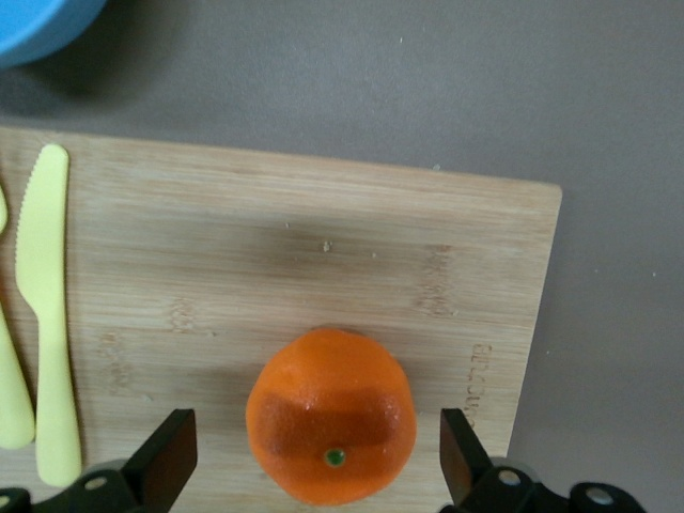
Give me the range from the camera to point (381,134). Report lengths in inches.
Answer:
8.0 in.
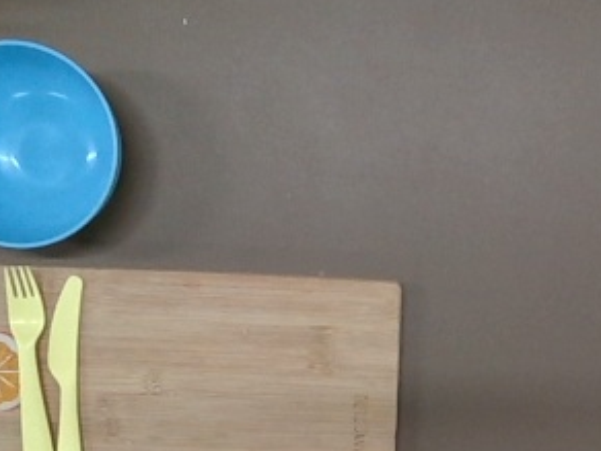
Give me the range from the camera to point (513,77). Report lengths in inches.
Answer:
22.9 in.
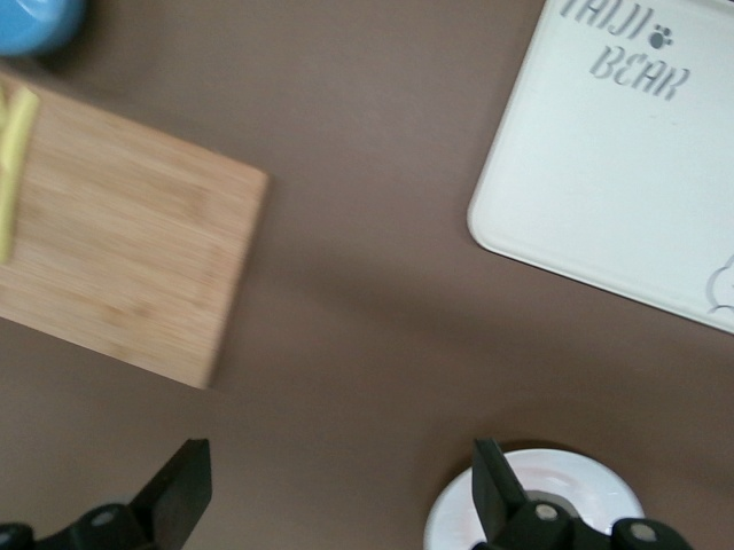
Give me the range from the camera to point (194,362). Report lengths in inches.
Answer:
18.2 in.
